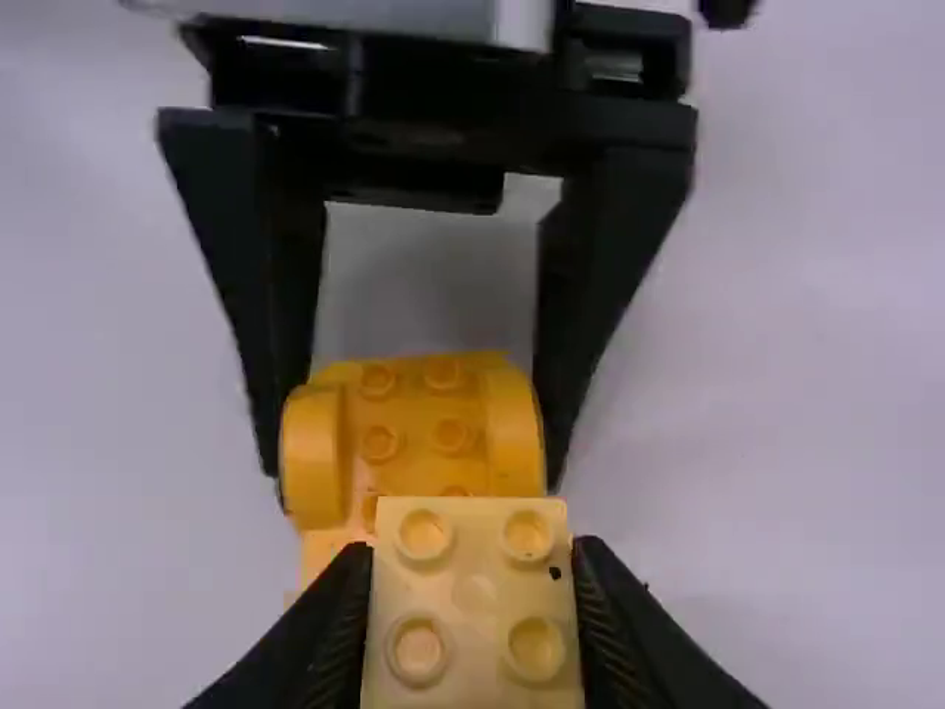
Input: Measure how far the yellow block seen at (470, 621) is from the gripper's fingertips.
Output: About 0.8 centimetres from the yellow block seen at (470, 621).
